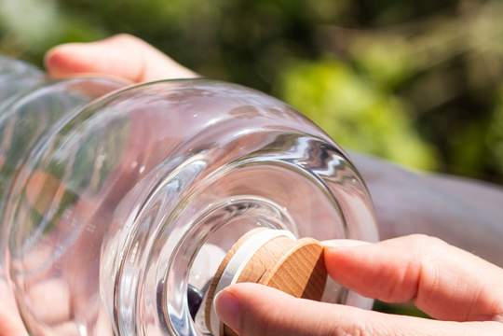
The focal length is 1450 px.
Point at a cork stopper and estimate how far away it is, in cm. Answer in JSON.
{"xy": [268, 272], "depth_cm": 34.1}
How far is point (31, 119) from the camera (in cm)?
46.7
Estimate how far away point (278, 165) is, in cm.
37.4
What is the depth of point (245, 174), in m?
0.372
